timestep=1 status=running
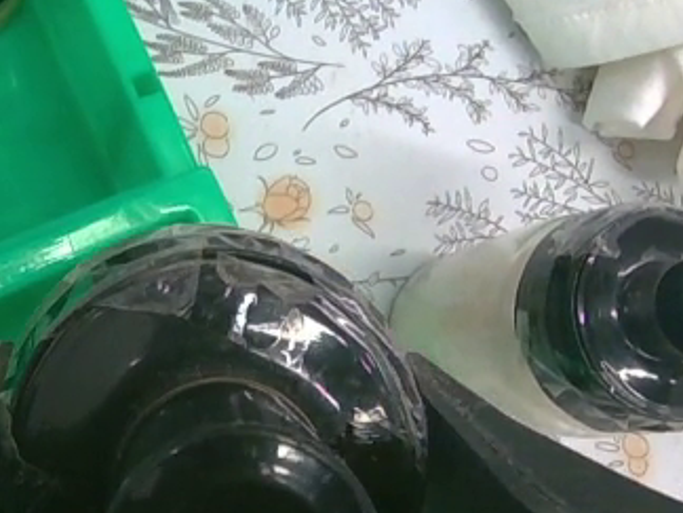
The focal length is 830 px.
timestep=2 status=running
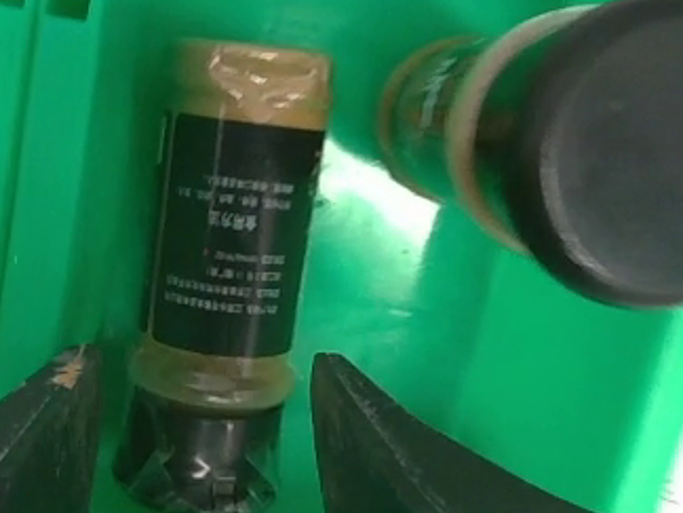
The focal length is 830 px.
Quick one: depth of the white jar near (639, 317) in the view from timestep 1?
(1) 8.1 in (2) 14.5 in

1

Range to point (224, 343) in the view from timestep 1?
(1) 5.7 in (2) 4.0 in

2

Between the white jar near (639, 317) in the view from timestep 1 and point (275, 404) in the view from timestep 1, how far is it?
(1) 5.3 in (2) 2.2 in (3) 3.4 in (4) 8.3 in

1

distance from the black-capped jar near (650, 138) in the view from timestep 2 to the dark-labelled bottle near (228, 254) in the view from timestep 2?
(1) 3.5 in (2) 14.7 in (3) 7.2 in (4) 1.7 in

1

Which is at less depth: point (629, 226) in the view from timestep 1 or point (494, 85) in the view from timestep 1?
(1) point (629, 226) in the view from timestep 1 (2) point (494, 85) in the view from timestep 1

1

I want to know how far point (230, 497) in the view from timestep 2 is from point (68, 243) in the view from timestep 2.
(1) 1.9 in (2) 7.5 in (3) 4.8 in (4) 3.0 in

4

